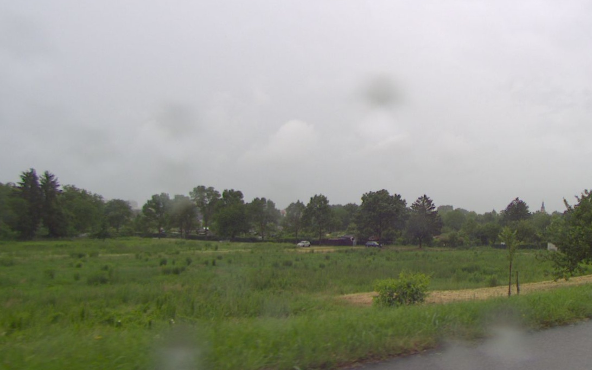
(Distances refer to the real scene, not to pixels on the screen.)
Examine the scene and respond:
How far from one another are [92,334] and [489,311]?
1543 centimetres

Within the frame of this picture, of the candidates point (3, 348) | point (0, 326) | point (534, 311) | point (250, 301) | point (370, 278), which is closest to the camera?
point (534, 311)

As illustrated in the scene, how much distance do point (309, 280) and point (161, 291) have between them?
35.8ft

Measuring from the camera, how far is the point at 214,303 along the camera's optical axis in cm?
2622

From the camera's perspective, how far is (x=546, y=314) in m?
6.97

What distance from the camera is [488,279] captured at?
142 ft

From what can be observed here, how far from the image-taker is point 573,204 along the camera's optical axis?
113ft

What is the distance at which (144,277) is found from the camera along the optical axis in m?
40.9

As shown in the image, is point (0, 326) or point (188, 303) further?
point (188, 303)

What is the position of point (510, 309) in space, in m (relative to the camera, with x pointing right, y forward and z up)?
(3.01, 7.15, -1.67)

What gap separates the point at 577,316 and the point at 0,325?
64.5 feet

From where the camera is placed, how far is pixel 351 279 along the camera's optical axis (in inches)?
1470

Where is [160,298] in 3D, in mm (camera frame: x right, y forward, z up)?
(-6288, 25949, -5176)

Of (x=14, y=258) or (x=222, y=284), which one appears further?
(x=14, y=258)

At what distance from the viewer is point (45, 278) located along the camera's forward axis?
40362 mm

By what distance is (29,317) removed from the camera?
73.6 feet

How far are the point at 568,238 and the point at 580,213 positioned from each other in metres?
2.35

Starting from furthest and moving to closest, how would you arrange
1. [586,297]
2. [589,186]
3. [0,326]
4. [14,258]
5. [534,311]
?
[14,258] → [589,186] → [0,326] → [586,297] → [534,311]

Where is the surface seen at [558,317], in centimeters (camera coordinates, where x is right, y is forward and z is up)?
(366, 703, -177)

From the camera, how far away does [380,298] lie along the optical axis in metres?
14.7

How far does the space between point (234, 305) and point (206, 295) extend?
456 cm

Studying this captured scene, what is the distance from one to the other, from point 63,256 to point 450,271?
170 feet

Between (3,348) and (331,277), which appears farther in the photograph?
(331,277)
